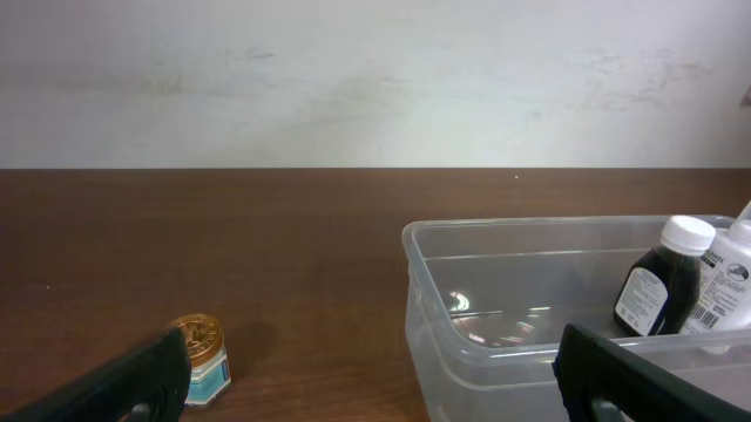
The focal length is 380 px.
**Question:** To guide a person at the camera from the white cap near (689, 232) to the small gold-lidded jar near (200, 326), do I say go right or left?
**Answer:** left

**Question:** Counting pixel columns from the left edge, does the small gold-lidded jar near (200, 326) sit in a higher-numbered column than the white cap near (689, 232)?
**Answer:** no

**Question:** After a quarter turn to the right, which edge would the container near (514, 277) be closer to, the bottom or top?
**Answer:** bottom

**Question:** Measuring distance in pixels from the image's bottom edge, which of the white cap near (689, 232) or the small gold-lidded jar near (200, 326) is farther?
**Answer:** the white cap

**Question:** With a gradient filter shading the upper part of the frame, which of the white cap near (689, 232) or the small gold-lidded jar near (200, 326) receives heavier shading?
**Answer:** the white cap

